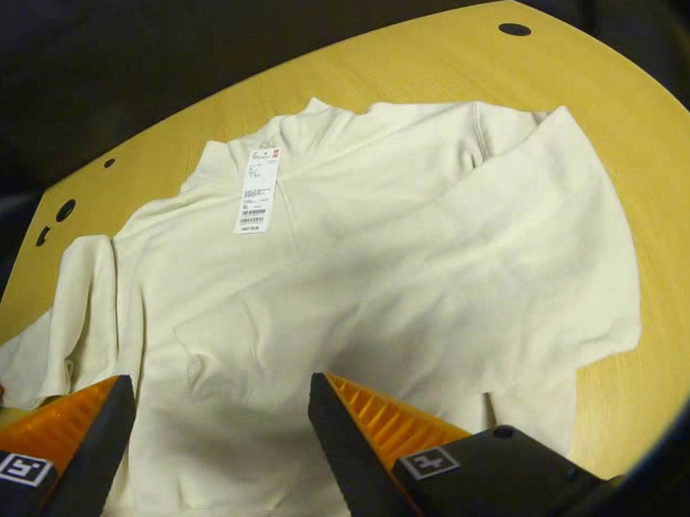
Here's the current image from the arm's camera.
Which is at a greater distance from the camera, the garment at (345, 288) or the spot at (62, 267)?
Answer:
the spot at (62, 267)
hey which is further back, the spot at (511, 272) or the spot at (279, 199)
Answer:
the spot at (279, 199)
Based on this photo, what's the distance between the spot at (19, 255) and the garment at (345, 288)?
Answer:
around 631 mm
